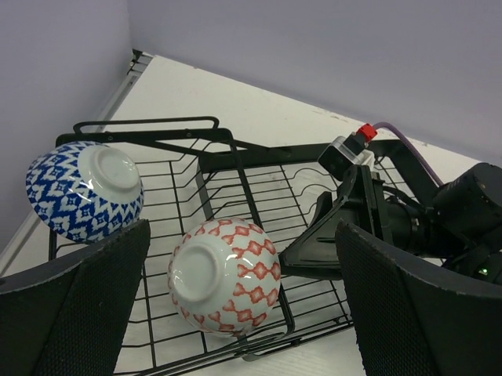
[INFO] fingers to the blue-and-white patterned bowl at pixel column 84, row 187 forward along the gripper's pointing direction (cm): 10
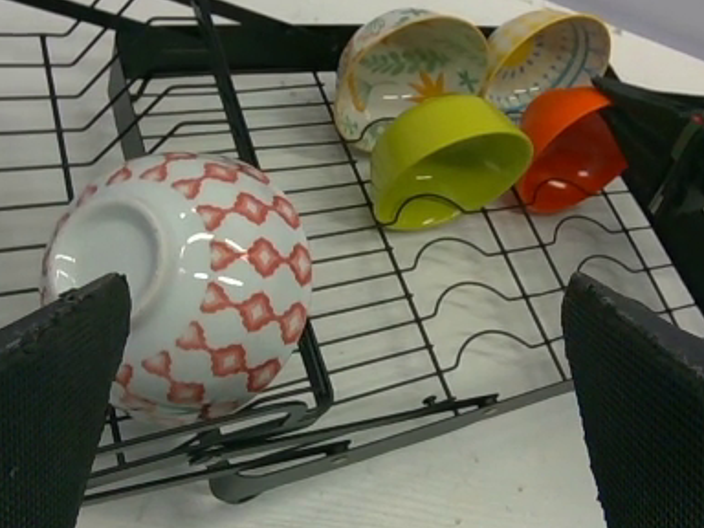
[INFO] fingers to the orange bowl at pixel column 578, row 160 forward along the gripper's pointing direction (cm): 31
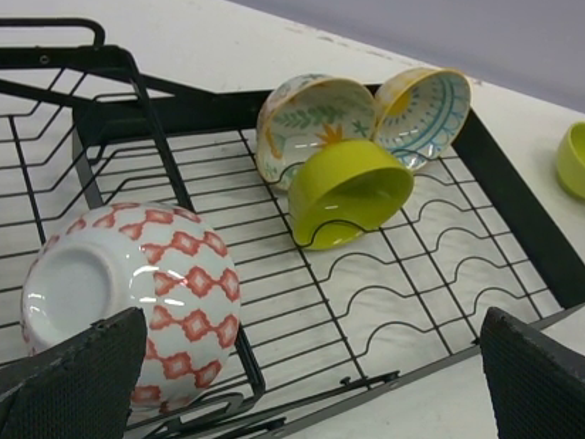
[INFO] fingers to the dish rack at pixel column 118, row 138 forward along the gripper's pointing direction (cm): 29
